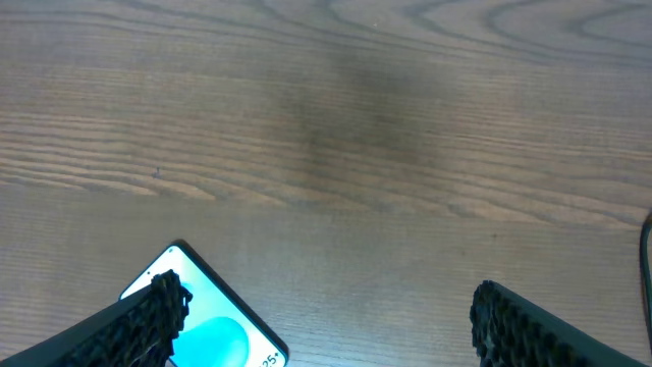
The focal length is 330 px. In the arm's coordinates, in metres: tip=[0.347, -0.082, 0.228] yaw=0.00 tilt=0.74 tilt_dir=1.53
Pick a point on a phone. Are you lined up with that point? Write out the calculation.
Phone: pixel (227, 339)
Where the gripper would land if lowered straight down: (317, 285)
Error right in the picture ≈ -0.081 m
Error up in the picture ≈ -0.048 m
Picture right, in the arm's axes = (cos(yaw), sin(yaw)) = (cos(0.00), sin(0.00)) = (1.000, 0.000)
Picture up, in the arm's axes = (-sin(yaw), cos(yaw)) = (0.000, 1.000)
Move = error right · picture right + error up · picture up = -0.081 · (1.000, 0.000) + (-0.048) · (0.000, 1.000) = (-0.081, -0.048) m
New position = tip + move = (0.347, -0.082) + (-0.081, -0.048) = (0.266, -0.130) m
Distance to move = √((-0.081)² + (-0.048)²) = 0.094 m
Lined up (within 0.02 m)? 0.094 ≥ 0.02, so no
